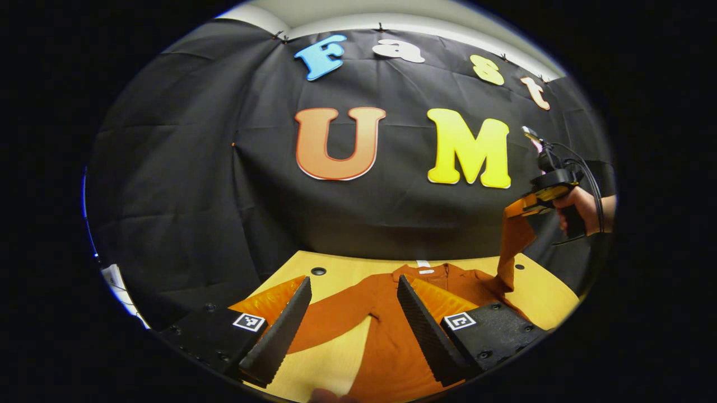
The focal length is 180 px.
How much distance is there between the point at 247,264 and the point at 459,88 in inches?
45.54

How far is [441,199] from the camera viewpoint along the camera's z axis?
21.20 inches

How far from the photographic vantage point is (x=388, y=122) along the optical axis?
521 millimetres

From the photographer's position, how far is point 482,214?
52.6 cm

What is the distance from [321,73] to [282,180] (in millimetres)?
511

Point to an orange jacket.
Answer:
[392, 347]

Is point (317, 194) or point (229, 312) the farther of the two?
point (317, 194)

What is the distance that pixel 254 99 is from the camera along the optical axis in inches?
19.70

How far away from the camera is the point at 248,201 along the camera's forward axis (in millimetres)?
614

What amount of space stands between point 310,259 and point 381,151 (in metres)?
0.506

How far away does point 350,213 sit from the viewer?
59.0 centimetres

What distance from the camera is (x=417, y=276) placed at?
0.530m

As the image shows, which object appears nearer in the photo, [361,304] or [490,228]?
[361,304]

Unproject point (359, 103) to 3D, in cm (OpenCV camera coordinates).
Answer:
(0.9, -40.0, 52.0)

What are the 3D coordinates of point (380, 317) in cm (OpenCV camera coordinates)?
(5.3, 28.7, 33.0)

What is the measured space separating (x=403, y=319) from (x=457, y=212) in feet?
1.377

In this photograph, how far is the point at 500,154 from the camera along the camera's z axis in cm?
47.0

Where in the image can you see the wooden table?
(552, 302)

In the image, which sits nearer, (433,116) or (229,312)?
(229,312)
